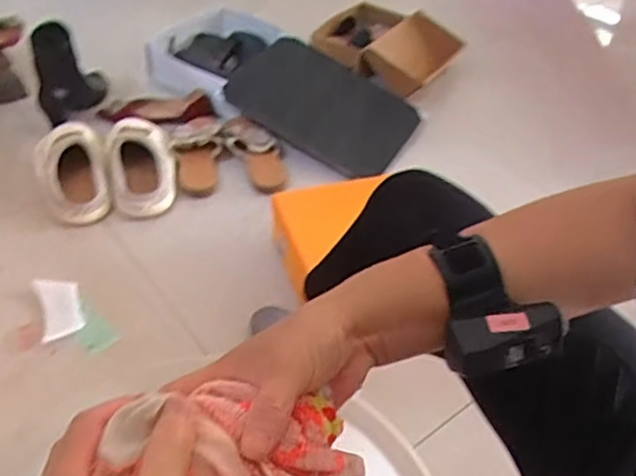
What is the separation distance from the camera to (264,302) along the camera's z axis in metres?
1.003

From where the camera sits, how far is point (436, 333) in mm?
395

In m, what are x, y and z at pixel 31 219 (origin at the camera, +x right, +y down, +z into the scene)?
(-0.487, -0.033, 1.104)

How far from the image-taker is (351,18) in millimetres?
1605

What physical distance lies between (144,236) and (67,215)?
13.6cm

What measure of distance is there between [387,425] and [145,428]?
454mm

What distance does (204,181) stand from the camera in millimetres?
1205

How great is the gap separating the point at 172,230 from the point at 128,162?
0.158 meters

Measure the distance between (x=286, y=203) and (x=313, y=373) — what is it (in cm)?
69.9

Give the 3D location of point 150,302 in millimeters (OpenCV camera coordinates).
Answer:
(-257, 100, 992)

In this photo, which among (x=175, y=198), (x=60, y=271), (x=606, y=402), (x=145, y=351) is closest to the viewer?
(x=606, y=402)

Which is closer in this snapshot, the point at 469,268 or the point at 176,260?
the point at 469,268

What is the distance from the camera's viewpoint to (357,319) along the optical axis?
376 millimetres

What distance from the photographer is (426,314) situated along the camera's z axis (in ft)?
1.268

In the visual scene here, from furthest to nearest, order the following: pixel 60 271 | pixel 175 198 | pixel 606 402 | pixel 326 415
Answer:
pixel 175 198 > pixel 60 271 > pixel 606 402 > pixel 326 415

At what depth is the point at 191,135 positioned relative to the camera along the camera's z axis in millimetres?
1248

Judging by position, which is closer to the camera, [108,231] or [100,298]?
[100,298]

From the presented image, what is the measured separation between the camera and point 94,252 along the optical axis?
107.3cm

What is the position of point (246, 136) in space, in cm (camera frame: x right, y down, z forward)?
(-14.2, -20.1, 126.4)

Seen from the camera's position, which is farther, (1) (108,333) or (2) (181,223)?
(2) (181,223)

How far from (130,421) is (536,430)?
36.4 centimetres

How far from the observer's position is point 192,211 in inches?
45.35

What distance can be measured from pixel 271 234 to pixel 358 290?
702 mm
